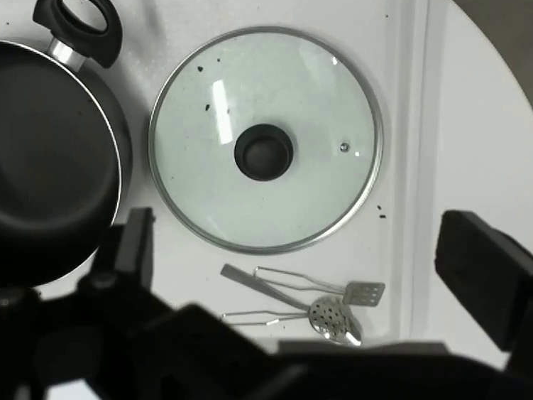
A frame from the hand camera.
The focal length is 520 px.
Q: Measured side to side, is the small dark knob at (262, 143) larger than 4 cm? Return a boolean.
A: true
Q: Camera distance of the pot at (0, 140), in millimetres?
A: 591
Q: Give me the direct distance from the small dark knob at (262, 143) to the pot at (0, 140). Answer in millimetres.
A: 299
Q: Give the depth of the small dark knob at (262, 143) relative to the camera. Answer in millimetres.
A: 504
